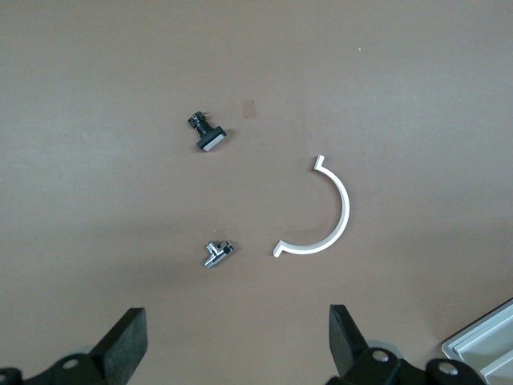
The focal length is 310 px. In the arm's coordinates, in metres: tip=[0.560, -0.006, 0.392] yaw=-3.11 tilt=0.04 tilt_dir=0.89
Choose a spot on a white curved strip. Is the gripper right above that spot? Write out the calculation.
White curved strip: pixel (282, 246)
Going straight down, the gripper lands at: (258, 204)
Gap right in the picture: about 0.041 m
Gap up in the picture: about -0.072 m
Picture right, in the arm's axes = (cos(yaw), sin(yaw)) = (cos(-3.11), sin(-3.11)) = (-1.000, -0.032)
Picture up, in the arm's axes = (-sin(yaw), cos(yaw)) = (0.032, -1.000)
Move = gap right * picture right + gap up * picture up = 0.041 * (-1.000, -0.032) + (-0.072) * (0.032, -1.000) = (-0.043, 0.071) m
New position = tip + move = (0.560, -0.006) + (-0.043, 0.071) = (0.517, 0.065) m
Length of the move = sqrt((-0.043)^2 + 0.071^2) = 0.083 m
Lined up (within 0.02 m)? 0.083 >= 0.02, so no
